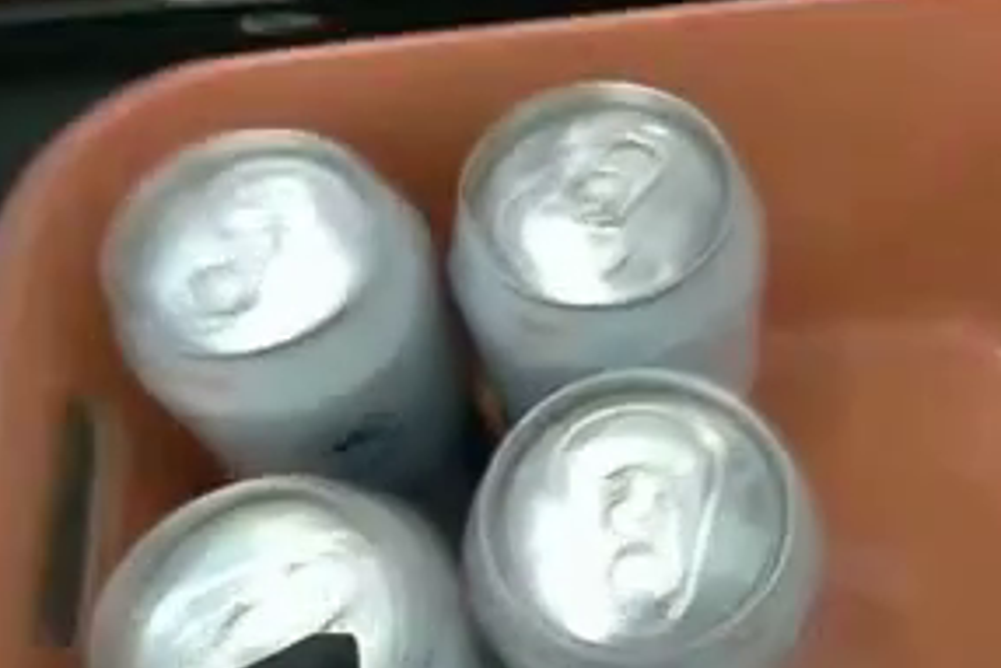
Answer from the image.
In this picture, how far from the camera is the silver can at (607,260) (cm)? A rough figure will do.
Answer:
Relative to the camera, the silver can at (607,260) sits at a depth of 22 cm.
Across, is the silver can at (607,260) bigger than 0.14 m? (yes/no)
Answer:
No.
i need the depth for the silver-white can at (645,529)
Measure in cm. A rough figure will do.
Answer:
The silver-white can at (645,529) has a depth from the camera of 20 cm.
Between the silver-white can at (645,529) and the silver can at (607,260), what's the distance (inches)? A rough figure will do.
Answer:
In the real scene, the silver-white can at (645,529) and the silver can at (607,260) are separated by 2 in, point to point.
